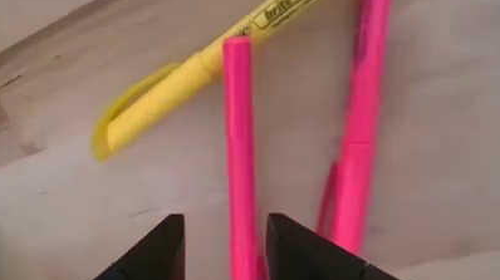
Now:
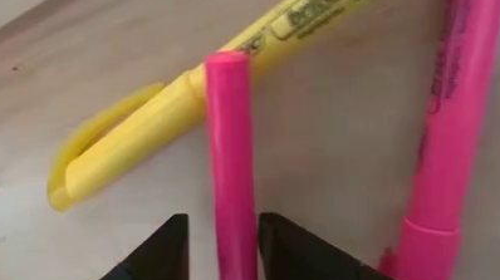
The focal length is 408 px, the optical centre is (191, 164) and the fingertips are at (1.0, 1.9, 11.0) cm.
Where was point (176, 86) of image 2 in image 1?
[191, 62]
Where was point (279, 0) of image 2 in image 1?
[258, 4]
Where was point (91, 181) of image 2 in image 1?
[126, 135]
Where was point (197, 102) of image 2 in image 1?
[208, 74]
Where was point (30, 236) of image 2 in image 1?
[69, 186]
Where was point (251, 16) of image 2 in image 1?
[239, 15]
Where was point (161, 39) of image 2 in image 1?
[174, 32]
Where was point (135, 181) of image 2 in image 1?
[158, 135]
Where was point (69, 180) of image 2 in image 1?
[110, 134]
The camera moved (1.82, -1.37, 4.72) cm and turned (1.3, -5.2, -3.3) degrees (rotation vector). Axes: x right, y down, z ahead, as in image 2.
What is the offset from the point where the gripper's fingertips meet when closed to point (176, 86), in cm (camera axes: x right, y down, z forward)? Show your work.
Same point in image 1: (191, 62)
Lens distortion: small
Corrected for the turn = (191, 62) rotated by (-1.3, 5.2, 3.3) degrees = (234, 73)
Disparity in x = 234 − 176 = 58 px
Pixels from centre = 234 − 191 = 43 px
Depth = (focal length × move right − pixels from centre × move ahead) / disparity = (408 × 1.82 − 43 × 4.72) / 58 = (742.56 − 202.96) / 58 = 539.6 / 58 = 9.3 cm
Right of the camera = (x − centre x) × depth / focal length = (176 − 191) × 9.3 / 408 = -0.3 cm
Down from the camera = (y − centre y) × depth / focal length = (86 − 164) × 9.3 / 408 = -1.8 cm
From the fingertips = (right, down, depth) − fingertips = (-0.3, -1.8, 9.3) − (1.0, 1.9, 11.0) = (-1.3, -3.7, -1.7) cm
Between the fingers? no
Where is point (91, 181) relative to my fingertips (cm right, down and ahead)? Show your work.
Same point in image 1: (126, 135)
Lens distortion: small
Corrected for the turn = (126, 135) rotated by (-1.3, 5.2, 3.3) degrees = (165, 142)
Disparity in x = 165 − 91 = 74 px
Pixels from centre = 165 − 191 = -26 px
Depth = (focal length × move right − pixels from centre × move ahead) / disparity = (408 × 1.82 − (-26) × 4.72) / 74 = (742.56 − (-122.72)) / 74 = 865.28 / 74 = 11.7 cm
Right of the camera = (x − centre x) × depth / focal length = (91 − 191) × 11.7 / 408 = -2.9 cm
Down from the camera = (y − centre y) × depth / focal length = (181 − 164) × 11.7 / 408 = 0.5 cm
From the fingertips = (right, down, depth) − fingertips = (-2.9, 0.5, 11.7) − (1.0, 1.9, 11.0) = (-3.9, -1.4, 0.7) cm
Between the fingers? maybe
